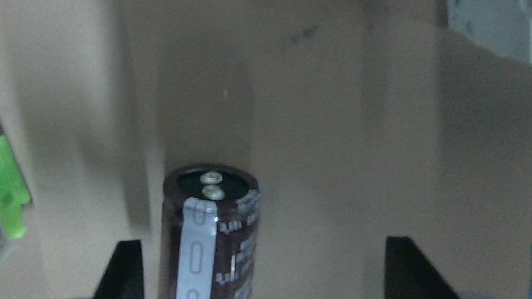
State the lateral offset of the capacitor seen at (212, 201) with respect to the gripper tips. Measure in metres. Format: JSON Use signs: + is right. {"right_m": -0.015}
